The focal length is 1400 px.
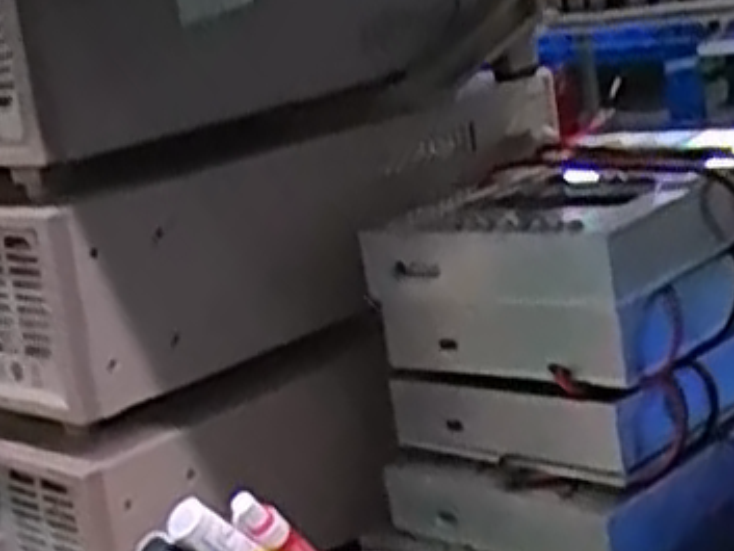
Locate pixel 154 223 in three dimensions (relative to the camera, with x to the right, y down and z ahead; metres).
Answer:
(-0.088, -0.021, 0.574)

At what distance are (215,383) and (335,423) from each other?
0.283 feet

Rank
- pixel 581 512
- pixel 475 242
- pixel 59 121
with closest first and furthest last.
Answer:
pixel 59 121 < pixel 581 512 < pixel 475 242

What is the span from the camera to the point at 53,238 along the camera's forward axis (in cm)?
54.9

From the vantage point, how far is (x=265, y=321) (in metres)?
0.63

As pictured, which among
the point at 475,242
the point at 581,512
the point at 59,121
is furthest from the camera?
the point at 475,242

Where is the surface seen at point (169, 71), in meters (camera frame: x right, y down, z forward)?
(-0.082, -0.085, 0.576)

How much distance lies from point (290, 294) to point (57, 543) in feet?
0.50

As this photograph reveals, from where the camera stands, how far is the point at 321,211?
64.0cm

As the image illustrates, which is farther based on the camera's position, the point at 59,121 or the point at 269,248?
the point at 269,248

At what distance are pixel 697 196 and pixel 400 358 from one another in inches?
5.83

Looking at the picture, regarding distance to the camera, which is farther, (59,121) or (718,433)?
(718,433)

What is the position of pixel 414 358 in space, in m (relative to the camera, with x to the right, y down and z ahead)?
(0.022, 0.038, 0.649)

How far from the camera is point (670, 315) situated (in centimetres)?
58.9

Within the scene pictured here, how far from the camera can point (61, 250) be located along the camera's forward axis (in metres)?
0.55

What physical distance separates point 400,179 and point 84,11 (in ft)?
0.74

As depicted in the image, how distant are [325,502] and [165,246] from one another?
17.9 cm

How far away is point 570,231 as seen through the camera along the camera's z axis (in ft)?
2.22

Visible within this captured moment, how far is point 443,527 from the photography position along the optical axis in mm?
628

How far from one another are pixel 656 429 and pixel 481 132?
8.64 inches

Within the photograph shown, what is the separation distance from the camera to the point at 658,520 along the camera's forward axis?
0.59m

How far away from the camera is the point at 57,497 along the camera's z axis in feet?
1.99

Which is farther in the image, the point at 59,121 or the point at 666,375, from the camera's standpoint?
the point at 666,375
